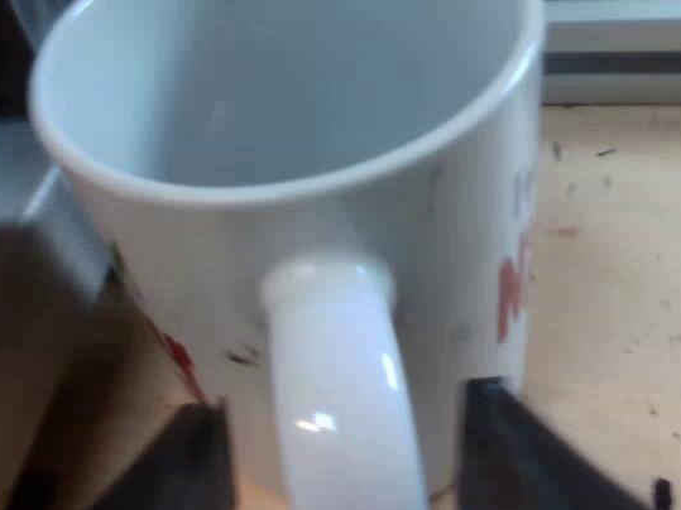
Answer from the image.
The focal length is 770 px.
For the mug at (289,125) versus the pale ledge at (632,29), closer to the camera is the mug.
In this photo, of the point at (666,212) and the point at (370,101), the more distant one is the point at (666,212).
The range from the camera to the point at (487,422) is 0.10 metres.
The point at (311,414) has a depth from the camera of 0.09 metres.
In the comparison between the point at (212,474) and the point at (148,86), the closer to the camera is the point at (212,474).
